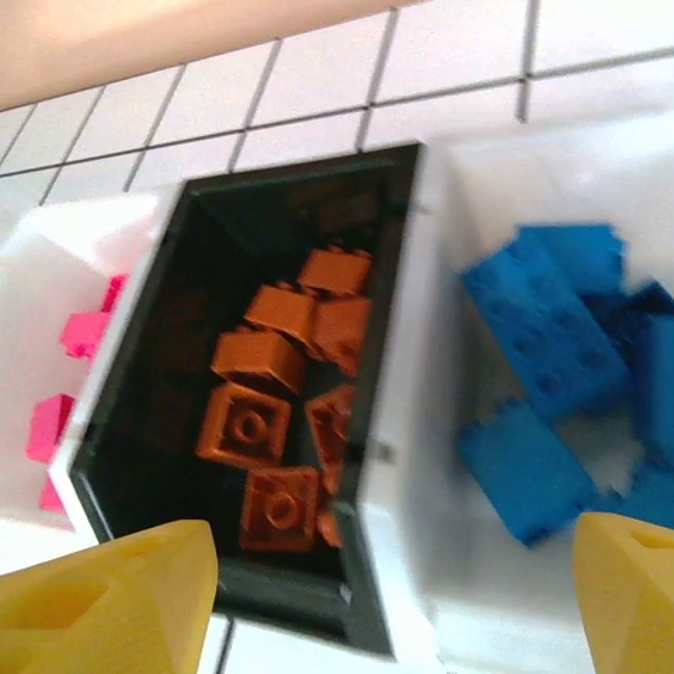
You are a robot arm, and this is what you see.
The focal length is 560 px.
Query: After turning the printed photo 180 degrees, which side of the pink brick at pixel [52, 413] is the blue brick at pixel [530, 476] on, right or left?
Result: Left.
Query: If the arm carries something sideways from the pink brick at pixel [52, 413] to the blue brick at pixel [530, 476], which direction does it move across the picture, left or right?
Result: Right.
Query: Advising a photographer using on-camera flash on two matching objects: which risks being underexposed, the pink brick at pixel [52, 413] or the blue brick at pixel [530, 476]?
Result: The pink brick.
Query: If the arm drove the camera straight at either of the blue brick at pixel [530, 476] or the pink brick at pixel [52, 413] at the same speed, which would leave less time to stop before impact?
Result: The blue brick.
